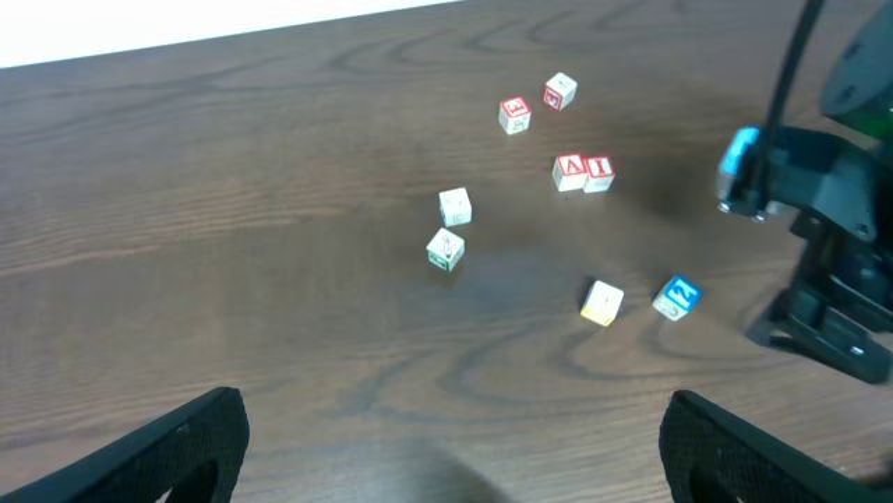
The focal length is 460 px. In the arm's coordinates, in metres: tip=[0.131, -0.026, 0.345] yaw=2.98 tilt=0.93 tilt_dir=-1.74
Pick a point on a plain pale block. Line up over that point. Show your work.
Plain pale block: at (600, 312)
Where the gripper would land: (446, 465)
Error right in the picture ≈ 0.152 m
Error up in the picture ≈ 0.138 m
Picture right, in the arm's axes = (cos(yaw), sin(yaw)) = (cos(2.98), sin(2.98)) = (-0.987, 0.161)
Picture up, in the arm's axes = (-sin(yaw), cos(yaw)) = (-0.161, -0.987)
Move = error right × picture right + error up × picture up = 0.152 × (-0.987, 0.161) + 0.138 × (-0.161, -0.987) = (-0.172, -0.112) m
New position = tip + move = (0.131, -0.026) + (-0.172, -0.112) = (-0.041, -0.138) m
Distance to move = √((-0.172)² + (-0.112)²) = 0.205 m
Lined up before moving (within 0.02 m)? 0.205 ≥ 0.02, so no
